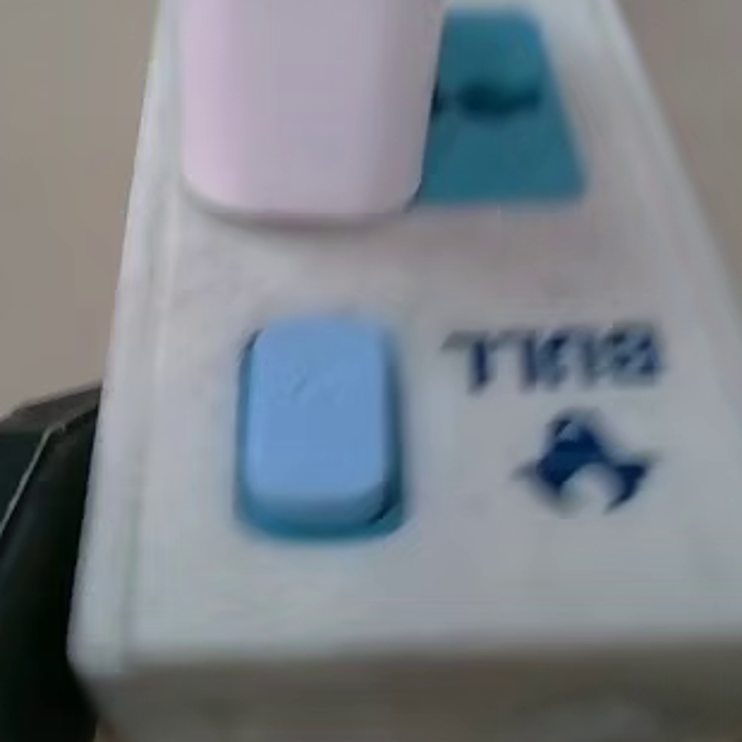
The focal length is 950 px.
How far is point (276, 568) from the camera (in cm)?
6.8
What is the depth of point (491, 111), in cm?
9.5
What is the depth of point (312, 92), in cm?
7.6
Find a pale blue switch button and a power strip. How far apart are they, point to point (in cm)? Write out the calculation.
Pale blue switch button: pixel (321, 477), depth ~ 6.9 cm
Power strip: pixel (448, 496), depth ~ 7.1 cm
Offset across the image ~ 1.0 cm
Depth offset = 7.1 - 6.9 = 0.2 cm
Distance = sqrt(offset across the image**2 + depth offset**2) = sqrt(1.0**2 + 0.2**2) = 1.0 cm
